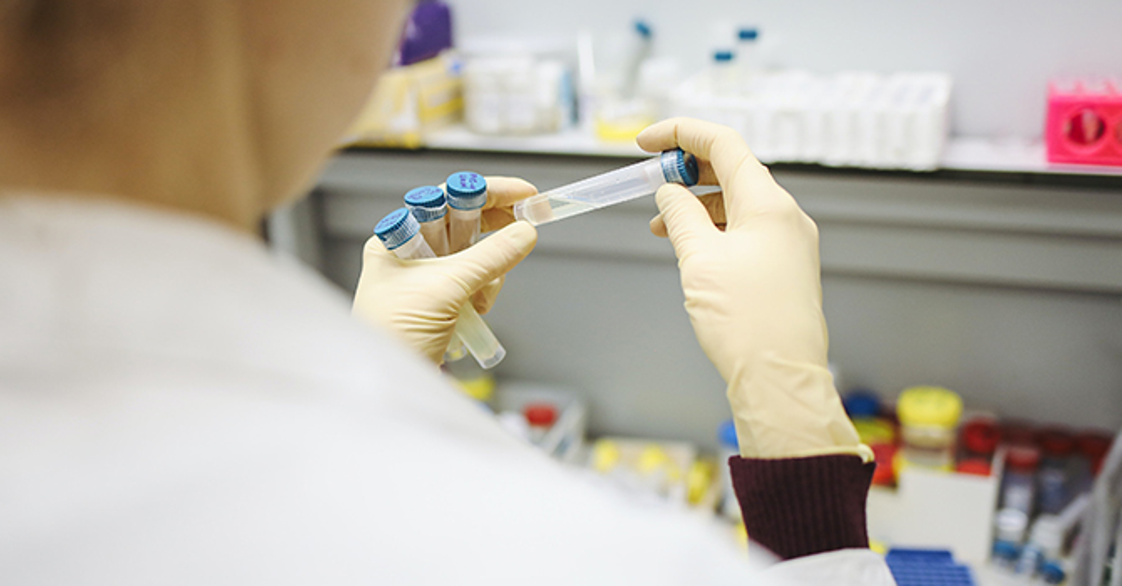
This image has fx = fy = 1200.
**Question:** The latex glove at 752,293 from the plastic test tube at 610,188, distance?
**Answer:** Best guess: 131 millimeters.

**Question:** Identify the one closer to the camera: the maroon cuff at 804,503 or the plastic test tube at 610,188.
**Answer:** The maroon cuff is nearer.

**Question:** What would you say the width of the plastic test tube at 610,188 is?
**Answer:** Close to 19 millimeters.

